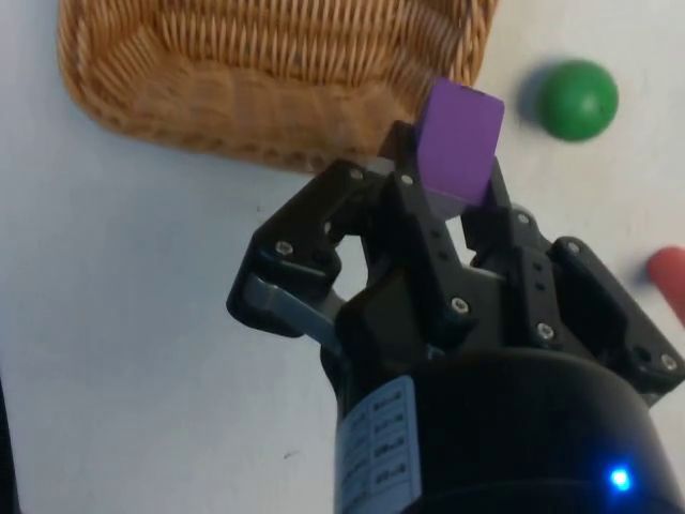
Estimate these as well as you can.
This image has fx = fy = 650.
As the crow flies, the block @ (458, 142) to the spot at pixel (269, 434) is 37 cm.
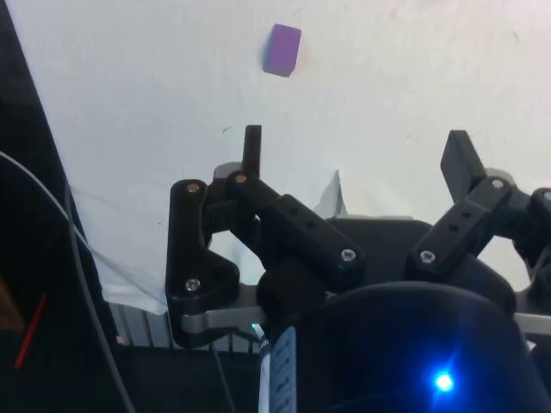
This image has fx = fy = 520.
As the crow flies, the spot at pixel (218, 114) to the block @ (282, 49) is 13 cm.
